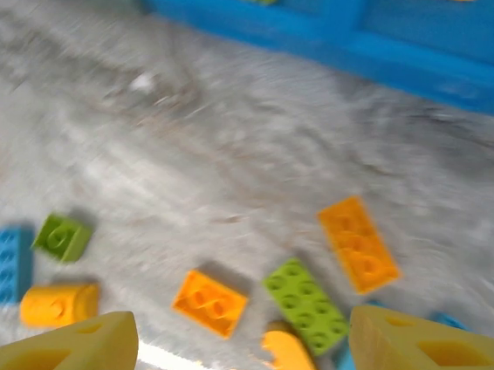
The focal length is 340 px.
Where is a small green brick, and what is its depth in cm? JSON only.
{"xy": [305, 305], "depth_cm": 23.9}
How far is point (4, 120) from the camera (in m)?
0.325
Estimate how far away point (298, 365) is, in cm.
22.2
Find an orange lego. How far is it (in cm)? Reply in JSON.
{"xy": [368, 263], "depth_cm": 23.7}
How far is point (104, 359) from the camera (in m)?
0.074
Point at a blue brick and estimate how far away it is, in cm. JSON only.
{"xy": [7, 255], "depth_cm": 27.9}
